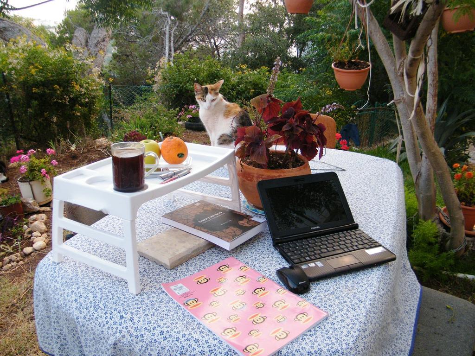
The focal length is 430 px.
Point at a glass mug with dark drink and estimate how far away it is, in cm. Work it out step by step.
Pixel: (130, 166)
Edges: (128, 192), (132, 142)
Size in pixels = √((132 − 128)² + (192 − 142)²) = 50 px
Physical size ≈ 11.6 cm
Distance from the camera = focal length × physical size / size in pixels = 430 × 11.6 / 50 = 99.8 cm
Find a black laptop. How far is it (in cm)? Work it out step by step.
Pixel: (317, 225)
Edges: (262, 180), (369, 265)
Size in pixels = √((369 − 262)² + (265 − 180)²) = 137 px
Physical size ≈ 36.8 cm
Distance from the camera = focal length × physical size / size in pixels = 430 × 36.8 / 137 = 115.5 cm
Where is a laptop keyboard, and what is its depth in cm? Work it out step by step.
Pixel: (327, 245)
Edges: (284, 252), (379, 243)
Size in pixels = √((379 − 284)² + (252 − 243)²) = 95 px
Physical size ≈ 24.7 cm
Distance from the camera = focal length × physical size / size in pixels = 430 × 24.7 / 95 = 111.8 cm
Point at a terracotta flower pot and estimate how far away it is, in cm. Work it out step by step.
Pixel: (263, 174)
Edges: (239, 186), (308, 164)
Size in pixels = √((308 − 239)² + (186 − 164)²) = 72 px
Physical size ≈ 21.7 cm
Distance from the camera = focal length × physical size / size in pixels = 430 × 21.7 / 72 = 129.6 cm
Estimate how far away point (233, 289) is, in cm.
97.7
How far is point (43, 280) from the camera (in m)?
1.03
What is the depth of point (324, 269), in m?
1.02
